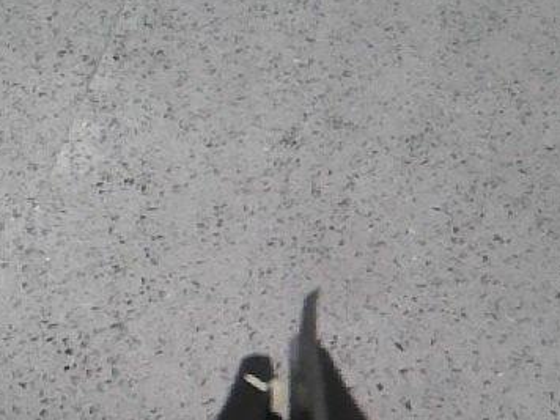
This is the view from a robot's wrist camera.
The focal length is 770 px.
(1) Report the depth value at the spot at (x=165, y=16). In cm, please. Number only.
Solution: 34.3
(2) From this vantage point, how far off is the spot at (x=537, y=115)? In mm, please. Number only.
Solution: 325
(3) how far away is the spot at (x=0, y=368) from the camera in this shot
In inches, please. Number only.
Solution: 9.5
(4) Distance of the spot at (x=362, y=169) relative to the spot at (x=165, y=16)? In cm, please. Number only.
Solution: 11.7
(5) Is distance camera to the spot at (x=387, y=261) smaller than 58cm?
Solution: yes
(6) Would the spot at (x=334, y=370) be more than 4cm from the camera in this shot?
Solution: yes
